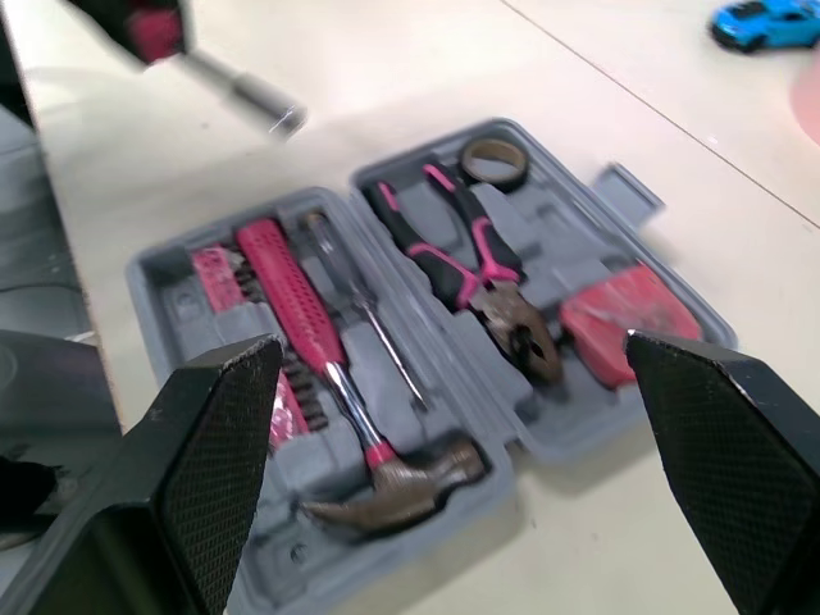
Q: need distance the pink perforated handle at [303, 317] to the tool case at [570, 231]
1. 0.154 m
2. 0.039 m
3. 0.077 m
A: 1
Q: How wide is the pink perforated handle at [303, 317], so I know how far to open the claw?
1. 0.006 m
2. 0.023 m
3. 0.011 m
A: 2
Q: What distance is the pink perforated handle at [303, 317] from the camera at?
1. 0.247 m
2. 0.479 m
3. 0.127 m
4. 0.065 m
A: 1
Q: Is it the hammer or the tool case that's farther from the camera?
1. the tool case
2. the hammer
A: 1
